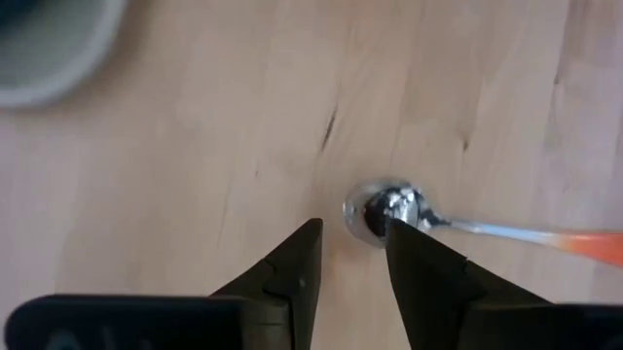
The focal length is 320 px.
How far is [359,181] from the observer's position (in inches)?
7.83

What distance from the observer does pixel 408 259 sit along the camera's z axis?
81 mm

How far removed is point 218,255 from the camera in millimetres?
194

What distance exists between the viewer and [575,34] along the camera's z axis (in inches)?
8.25

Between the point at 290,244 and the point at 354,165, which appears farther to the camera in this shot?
the point at 354,165

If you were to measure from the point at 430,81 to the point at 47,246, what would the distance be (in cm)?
26.3

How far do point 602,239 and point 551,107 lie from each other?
0.297 ft

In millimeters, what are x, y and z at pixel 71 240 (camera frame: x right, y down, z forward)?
(-150, 38, 192)

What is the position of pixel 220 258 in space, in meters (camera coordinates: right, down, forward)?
(-0.058, 0.049, 0.194)

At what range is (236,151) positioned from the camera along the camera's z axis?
198mm

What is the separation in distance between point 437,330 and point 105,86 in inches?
8.93

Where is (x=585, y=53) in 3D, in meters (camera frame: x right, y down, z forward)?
(0.182, -0.084, 0.209)

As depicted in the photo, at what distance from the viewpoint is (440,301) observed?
6.5 centimetres

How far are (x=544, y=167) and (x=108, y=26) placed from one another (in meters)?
0.283

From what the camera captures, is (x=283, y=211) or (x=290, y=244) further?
(x=283, y=211)

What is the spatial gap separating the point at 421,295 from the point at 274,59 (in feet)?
0.571

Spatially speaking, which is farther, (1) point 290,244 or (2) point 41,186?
(2) point 41,186

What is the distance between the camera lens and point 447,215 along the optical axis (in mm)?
199

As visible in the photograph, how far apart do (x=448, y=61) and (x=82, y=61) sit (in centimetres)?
22.4

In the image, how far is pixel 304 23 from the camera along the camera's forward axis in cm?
20.5

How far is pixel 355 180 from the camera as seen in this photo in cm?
19.9
